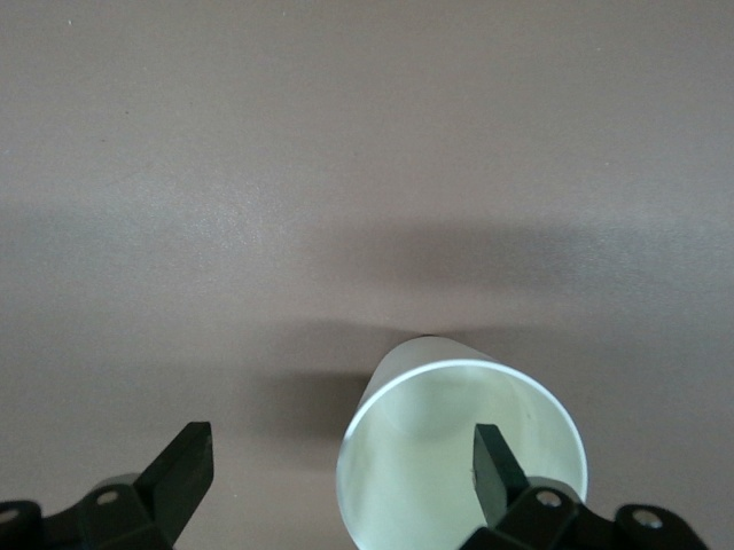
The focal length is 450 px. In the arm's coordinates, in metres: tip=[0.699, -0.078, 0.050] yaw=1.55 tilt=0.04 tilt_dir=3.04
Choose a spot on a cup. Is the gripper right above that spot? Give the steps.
Cup: pixel (406, 495)
Where the gripper would land: (342, 447)
Offset right in the picture ≈ 0.025 m
Offset up in the picture ≈ -0.027 m
Picture right, in the arm's axes = (cos(yaw), sin(yaw)) = (cos(1.55), sin(1.55)) = (0.021, 1.000)
Picture up, in the arm's axes = (-sin(yaw), cos(yaw)) = (-1.000, 0.021)
Move = offset right × picture right + offset up × picture up = 0.025 × (0.021, 1.000) + (-0.027) × (-1.000, 0.021) = (0.028, 0.024) m
Target = tip + move = (0.699, -0.078) + (0.028, 0.024) = (0.727, -0.054) m
Distance to move = √(0.028² + 0.024²) = 0.037 m
Lined up (within 0.02 m)? 0.037 ≥ 0.02, so no
